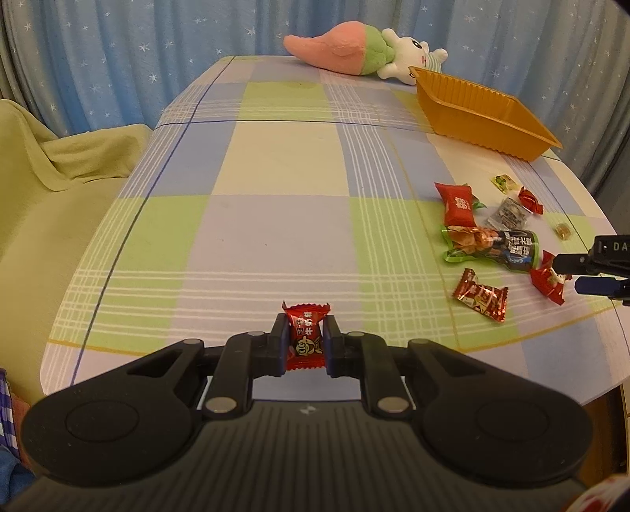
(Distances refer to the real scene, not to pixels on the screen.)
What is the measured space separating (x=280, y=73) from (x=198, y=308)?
553 mm

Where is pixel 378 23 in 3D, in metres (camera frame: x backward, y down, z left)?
(-0.610, -0.617, -0.192)

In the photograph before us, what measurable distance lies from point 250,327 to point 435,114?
40.3cm

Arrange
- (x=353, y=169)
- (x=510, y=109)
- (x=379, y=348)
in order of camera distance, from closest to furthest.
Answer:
(x=379, y=348)
(x=353, y=169)
(x=510, y=109)

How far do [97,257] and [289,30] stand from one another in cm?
79.0

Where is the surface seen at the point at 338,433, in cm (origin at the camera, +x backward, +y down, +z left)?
(-5.2, 3.8, -0.6)

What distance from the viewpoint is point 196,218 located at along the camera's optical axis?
276 mm

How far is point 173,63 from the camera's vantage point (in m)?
0.72

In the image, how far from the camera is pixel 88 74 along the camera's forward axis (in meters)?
0.67

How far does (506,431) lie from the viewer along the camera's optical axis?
4.3cm

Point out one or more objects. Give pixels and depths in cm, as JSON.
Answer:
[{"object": "blue starred curtain", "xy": [117, 59], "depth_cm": 67.0}, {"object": "small red candy", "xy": [306, 339], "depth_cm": 14.3}, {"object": "checked counter", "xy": [276, 164], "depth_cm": 33.9}]

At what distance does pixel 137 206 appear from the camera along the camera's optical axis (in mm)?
283

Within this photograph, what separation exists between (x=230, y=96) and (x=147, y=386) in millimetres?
523

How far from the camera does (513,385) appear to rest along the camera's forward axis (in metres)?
0.06

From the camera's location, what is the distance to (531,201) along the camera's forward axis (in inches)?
12.43

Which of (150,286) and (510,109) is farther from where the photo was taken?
(510,109)

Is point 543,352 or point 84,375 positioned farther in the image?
point 543,352

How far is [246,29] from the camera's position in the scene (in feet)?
2.14
